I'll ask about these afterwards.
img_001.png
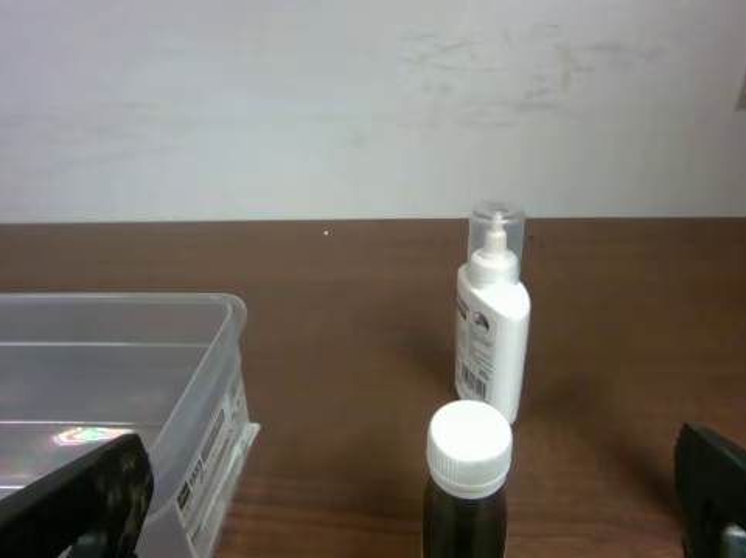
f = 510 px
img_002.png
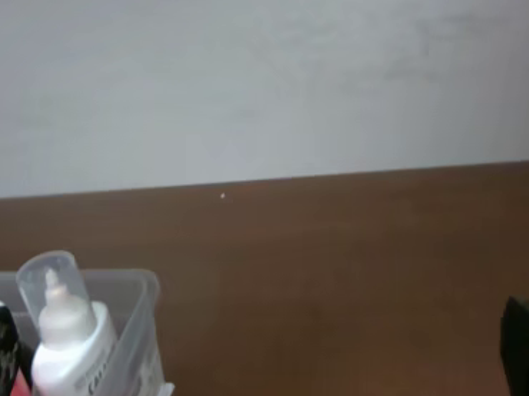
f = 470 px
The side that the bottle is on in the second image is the left.
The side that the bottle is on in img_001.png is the right.
